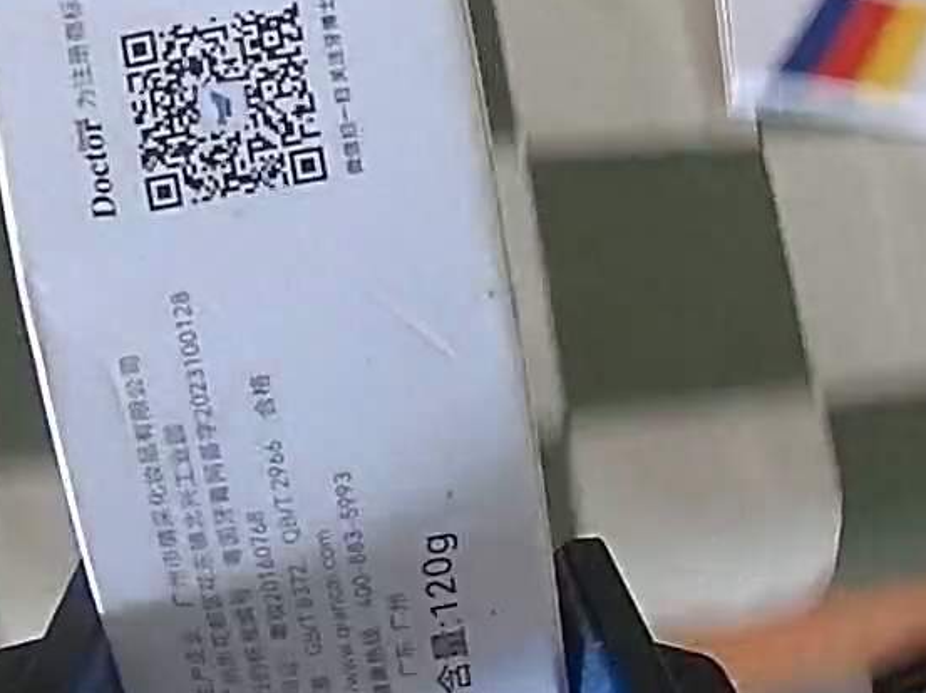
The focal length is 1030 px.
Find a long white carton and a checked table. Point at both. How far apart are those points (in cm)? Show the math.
Long white carton: at (255, 226), depth: about 9.3 cm
Checked table: at (673, 360), depth: about 27.8 cm
Difference across the image: about 10.4 cm
Depth difference = 27.8 - 9.3 = 18.5 cm
Straight-line distance = sqrt(difference across the image^2 + depth difference^2) = sqrt(10.4^2 + 18.5^2) = 21.2 cm
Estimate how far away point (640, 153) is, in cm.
29.4
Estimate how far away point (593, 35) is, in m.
0.30
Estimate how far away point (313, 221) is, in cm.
9.3
